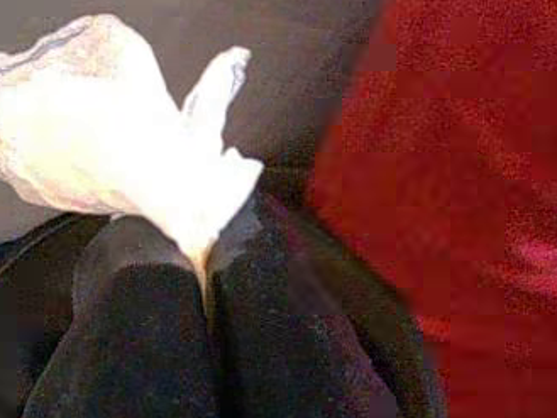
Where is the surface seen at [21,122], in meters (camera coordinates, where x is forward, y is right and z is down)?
(0.091, -0.035, -0.012)

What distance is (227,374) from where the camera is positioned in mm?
62

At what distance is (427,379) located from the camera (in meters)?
0.32

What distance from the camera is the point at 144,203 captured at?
8.4cm

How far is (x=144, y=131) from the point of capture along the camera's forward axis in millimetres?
89

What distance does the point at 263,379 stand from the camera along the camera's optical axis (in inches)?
2.34

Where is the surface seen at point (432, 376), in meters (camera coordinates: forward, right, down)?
(0.318, 0.071, 0.078)

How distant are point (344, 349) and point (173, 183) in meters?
0.03

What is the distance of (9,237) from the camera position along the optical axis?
331 millimetres

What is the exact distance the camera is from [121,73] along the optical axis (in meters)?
0.09

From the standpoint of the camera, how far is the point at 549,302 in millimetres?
324

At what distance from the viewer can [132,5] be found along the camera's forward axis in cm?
24.1

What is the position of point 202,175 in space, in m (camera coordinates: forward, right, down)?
(0.086, -0.010, -0.004)
